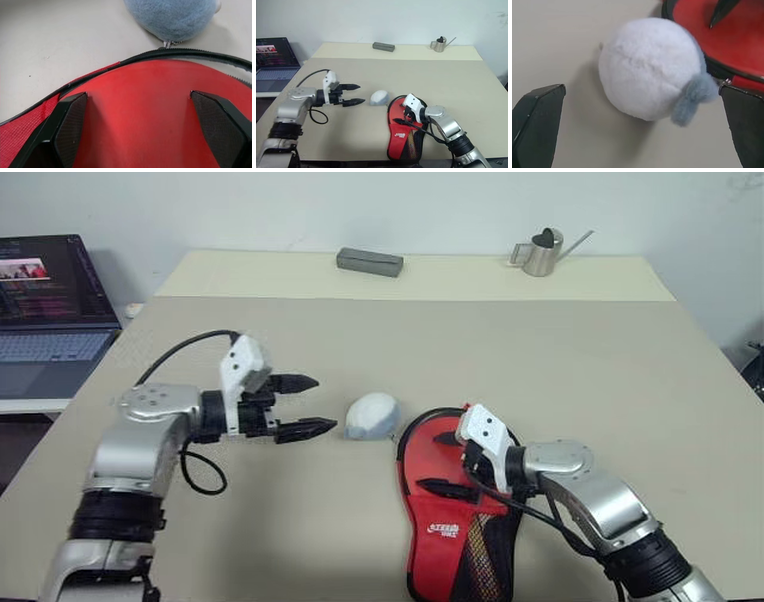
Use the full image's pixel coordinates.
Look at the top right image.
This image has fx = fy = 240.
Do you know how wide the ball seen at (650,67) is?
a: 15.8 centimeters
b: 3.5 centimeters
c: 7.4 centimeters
c

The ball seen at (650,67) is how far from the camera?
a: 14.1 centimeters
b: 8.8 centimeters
a

